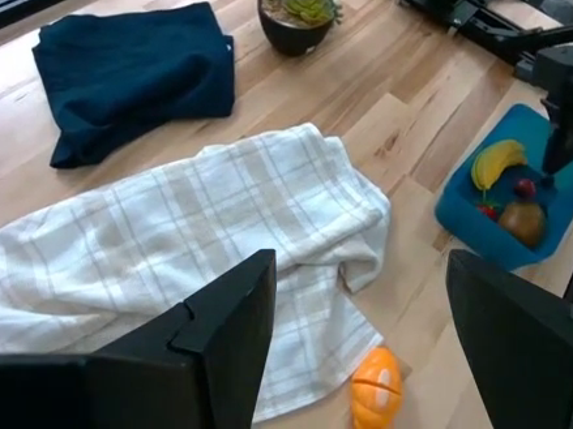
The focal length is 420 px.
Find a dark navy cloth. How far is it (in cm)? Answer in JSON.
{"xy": [136, 68], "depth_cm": 50.6}
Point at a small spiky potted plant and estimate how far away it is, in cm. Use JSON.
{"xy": [298, 4], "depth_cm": 53.1}
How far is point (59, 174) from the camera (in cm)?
43.7
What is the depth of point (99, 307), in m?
0.350
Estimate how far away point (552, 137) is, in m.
0.459
